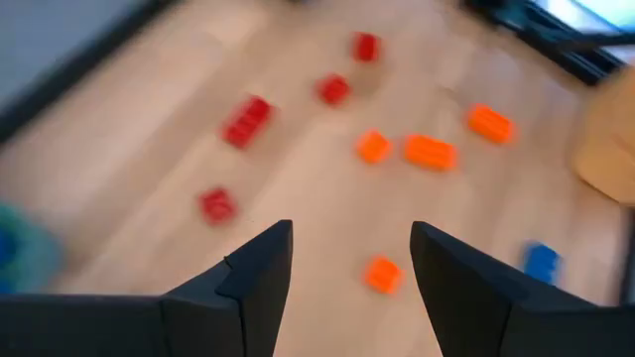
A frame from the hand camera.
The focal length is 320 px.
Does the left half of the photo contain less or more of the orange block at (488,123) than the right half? Less.
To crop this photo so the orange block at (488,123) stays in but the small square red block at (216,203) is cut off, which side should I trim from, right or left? Left.
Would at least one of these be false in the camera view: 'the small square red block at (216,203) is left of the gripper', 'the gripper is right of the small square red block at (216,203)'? No.
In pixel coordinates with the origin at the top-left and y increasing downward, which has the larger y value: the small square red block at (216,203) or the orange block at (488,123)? The small square red block.
